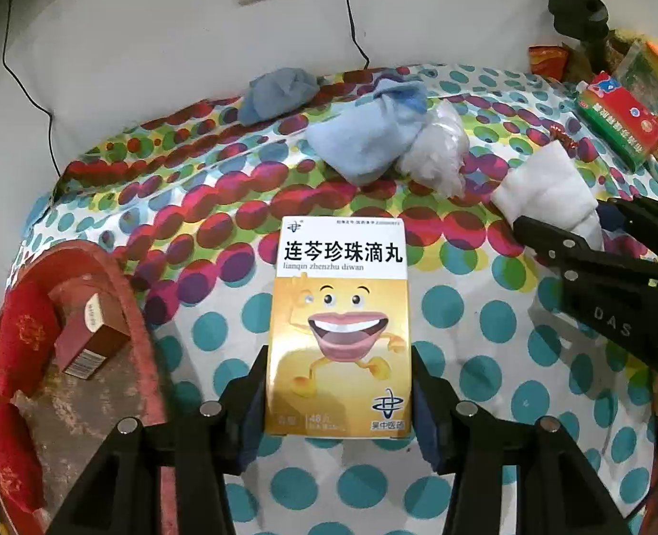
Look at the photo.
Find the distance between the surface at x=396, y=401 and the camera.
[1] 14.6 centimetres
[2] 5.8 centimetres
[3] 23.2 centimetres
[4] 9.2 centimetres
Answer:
4
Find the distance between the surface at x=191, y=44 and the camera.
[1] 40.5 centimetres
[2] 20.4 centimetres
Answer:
2
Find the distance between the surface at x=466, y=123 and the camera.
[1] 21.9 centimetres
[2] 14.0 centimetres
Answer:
1
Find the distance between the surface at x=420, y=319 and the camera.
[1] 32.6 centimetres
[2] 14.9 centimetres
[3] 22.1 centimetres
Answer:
2
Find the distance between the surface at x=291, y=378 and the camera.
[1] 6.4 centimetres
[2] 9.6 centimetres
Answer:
2
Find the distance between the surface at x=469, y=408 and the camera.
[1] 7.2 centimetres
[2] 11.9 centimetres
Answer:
1
